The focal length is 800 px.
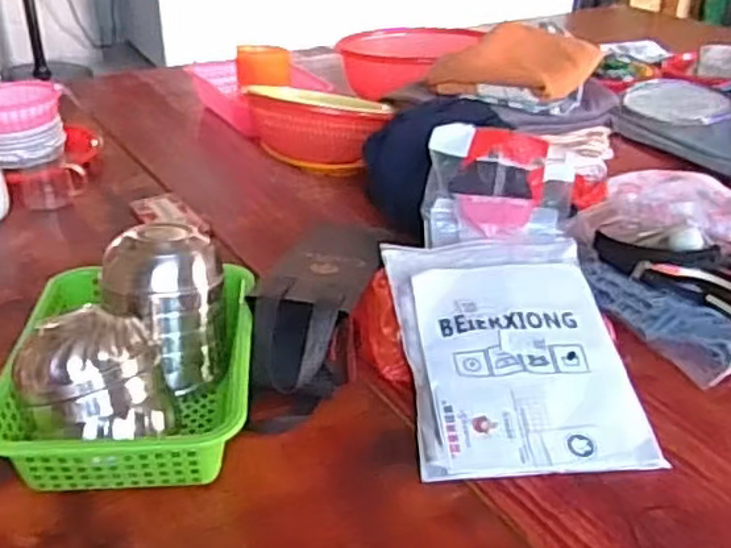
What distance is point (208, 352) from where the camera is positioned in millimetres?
812

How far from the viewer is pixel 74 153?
53.33 inches

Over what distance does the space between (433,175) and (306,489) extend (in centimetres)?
43.8

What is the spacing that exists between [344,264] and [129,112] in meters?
0.93

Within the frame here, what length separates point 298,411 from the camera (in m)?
0.80

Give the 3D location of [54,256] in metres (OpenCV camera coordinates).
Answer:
(-0.444, -0.025, 1.133)

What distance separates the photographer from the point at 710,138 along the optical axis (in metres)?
1.43

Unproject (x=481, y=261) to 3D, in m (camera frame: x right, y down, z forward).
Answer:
(0.133, -0.015, 0.924)

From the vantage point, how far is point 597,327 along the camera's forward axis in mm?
840

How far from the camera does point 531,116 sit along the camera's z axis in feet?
4.03

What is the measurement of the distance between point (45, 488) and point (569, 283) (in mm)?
566

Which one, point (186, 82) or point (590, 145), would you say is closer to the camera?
point (590, 145)

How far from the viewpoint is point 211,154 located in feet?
4.80

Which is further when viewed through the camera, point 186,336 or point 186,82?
point 186,82

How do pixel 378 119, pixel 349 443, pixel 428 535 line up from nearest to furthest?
pixel 428 535, pixel 349 443, pixel 378 119

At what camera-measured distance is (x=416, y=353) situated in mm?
827

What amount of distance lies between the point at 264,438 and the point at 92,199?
2.042 feet

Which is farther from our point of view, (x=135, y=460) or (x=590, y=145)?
(x=590, y=145)

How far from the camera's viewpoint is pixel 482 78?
1.25 m

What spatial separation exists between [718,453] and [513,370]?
20.6 cm

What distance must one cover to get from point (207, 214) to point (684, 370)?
68.0cm

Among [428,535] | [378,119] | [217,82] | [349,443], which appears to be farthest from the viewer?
[217,82]

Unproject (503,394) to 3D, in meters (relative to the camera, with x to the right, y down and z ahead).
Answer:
(0.133, 0.116, 0.775)
